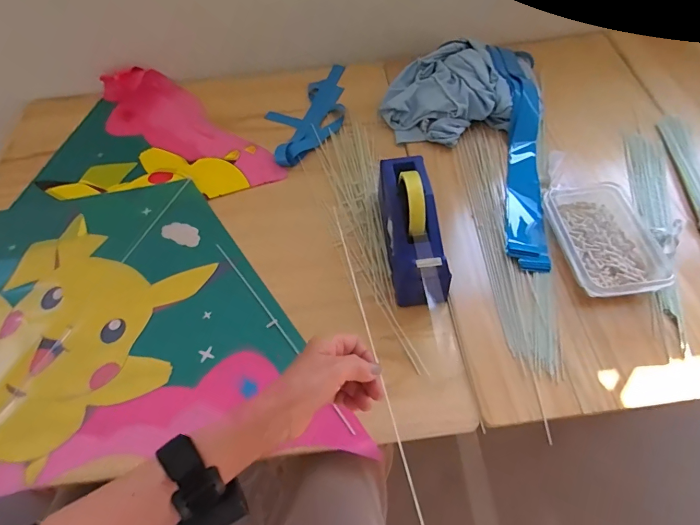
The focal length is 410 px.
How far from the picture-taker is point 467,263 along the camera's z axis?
59.0 centimetres

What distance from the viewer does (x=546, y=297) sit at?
0.560 m

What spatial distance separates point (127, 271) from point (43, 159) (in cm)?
39.3

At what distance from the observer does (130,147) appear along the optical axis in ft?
2.613

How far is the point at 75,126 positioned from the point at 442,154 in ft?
2.458

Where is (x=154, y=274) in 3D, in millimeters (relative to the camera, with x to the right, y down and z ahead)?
(-300, 19, 621)

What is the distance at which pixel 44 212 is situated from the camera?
69.1 centimetres

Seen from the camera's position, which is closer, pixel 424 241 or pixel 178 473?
pixel 178 473

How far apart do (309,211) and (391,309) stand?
222 millimetres

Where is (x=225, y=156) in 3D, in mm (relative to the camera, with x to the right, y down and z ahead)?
(-231, -197, 754)

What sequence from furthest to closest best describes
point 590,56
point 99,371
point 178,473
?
point 590,56
point 99,371
point 178,473

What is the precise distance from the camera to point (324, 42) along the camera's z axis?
3.746 feet

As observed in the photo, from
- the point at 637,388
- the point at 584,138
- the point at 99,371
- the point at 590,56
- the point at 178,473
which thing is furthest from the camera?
the point at 590,56

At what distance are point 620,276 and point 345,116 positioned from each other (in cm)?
54.0

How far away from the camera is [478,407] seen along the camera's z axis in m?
0.495

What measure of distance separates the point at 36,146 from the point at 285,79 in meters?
0.512

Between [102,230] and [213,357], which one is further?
[102,230]

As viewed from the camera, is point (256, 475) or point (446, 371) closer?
point (446, 371)

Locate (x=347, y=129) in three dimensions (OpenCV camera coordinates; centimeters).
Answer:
(-0.4, -25.2, 76.7)

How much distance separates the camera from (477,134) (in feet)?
2.409

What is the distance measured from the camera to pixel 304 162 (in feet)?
2.413

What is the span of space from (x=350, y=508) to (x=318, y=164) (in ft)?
1.743

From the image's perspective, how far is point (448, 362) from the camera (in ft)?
1.736
